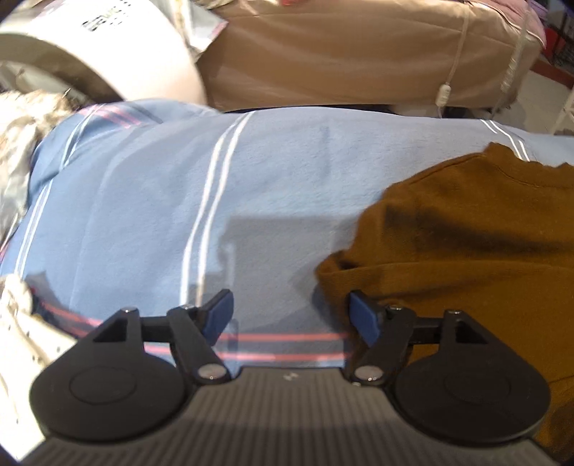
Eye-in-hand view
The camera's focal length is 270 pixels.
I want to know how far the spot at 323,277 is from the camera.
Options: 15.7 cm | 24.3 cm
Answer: 15.7 cm
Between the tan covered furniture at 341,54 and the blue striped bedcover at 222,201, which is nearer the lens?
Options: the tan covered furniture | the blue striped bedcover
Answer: the blue striped bedcover
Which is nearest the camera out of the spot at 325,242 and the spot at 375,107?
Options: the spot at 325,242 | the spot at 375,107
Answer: the spot at 325,242
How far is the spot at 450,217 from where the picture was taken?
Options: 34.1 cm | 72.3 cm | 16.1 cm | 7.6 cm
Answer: 16.1 cm
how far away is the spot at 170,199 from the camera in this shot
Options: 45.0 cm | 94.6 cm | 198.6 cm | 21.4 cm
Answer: 21.4 cm
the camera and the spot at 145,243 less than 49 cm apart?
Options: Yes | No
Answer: Yes
